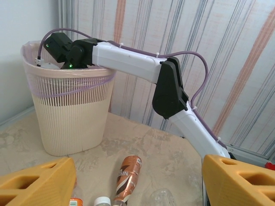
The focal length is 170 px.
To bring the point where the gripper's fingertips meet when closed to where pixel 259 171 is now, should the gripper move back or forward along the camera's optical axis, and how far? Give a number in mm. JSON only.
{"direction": "back", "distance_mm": 24}

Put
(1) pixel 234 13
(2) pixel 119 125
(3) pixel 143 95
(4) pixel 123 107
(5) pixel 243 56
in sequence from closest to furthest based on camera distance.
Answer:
(1) pixel 234 13 → (5) pixel 243 56 → (2) pixel 119 125 → (3) pixel 143 95 → (4) pixel 123 107

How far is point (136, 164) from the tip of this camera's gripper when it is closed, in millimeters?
418

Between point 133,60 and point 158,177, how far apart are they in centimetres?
37.4

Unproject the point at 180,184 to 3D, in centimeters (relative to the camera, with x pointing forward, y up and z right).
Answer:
(52.3, -26.1, 14.1)

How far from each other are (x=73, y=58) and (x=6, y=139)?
0.379 meters

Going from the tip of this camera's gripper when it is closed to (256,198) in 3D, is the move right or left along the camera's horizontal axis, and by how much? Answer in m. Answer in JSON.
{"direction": "right", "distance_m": 0.038}

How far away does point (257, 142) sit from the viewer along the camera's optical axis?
71.0 centimetres

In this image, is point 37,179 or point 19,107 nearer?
point 37,179

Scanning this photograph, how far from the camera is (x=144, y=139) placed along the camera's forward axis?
676 millimetres

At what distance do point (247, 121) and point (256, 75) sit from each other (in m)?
0.198

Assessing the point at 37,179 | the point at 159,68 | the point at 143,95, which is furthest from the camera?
the point at 143,95

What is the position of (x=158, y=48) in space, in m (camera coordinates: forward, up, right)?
(0.680, 0.218, 0.092)

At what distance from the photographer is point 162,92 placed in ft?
1.236

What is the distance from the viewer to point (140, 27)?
669 mm

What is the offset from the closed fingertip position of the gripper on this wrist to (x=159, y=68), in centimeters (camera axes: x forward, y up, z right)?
(27.6, 10.7, 5.2)

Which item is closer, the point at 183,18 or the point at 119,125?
the point at 183,18

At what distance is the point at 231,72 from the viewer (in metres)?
0.632

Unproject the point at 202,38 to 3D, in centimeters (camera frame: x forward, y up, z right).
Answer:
(61.7, 23.6, 24.6)

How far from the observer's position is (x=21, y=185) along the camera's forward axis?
0.072 metres

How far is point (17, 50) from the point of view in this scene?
0.649 metres

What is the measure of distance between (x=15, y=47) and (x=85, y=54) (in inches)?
16.29

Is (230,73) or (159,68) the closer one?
(159,68)

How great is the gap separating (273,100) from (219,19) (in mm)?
365

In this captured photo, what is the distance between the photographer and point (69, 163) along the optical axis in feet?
0.286

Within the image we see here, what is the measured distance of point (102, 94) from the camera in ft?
1.606

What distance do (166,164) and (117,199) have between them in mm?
233
